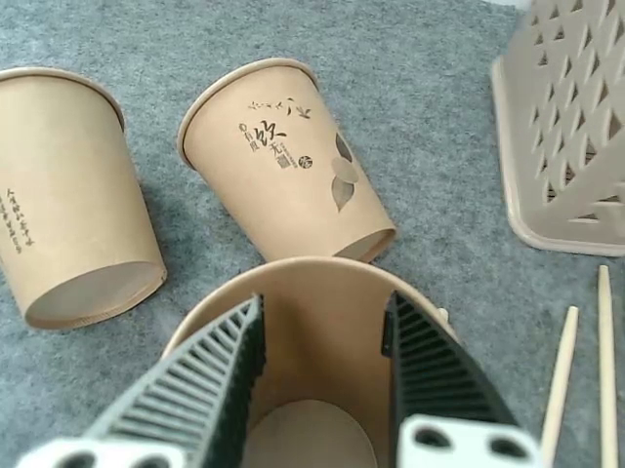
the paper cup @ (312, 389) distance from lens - 17 cm
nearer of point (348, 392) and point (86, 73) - point (348, 392)
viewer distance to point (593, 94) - 18 cm
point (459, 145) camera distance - 27 cm
